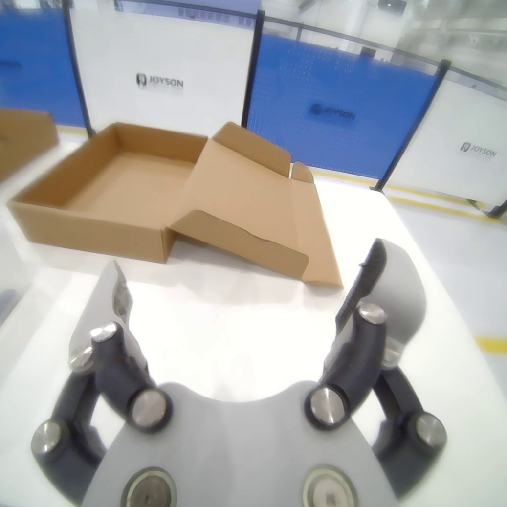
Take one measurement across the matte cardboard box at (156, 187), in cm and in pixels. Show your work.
True span ≈ 48.8 cm
Edge pixels: (49, 172), (321, 210)
Apparent span = √((321 − 49)² + (210 − 172)²) = 275 px
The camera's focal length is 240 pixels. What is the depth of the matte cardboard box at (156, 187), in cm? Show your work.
Distance from the camera = focal length × true span / apparent span = 240 × 48.8 / 275 = 42.6 cm
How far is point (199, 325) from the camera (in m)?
0.282
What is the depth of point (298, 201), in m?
0.499
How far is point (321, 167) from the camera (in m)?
2.446
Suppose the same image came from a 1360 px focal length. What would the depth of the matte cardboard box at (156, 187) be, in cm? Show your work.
Distance from the camera = focal length × true span / apparent span = 1360 × 48.8 / 275 = 241.3 cm
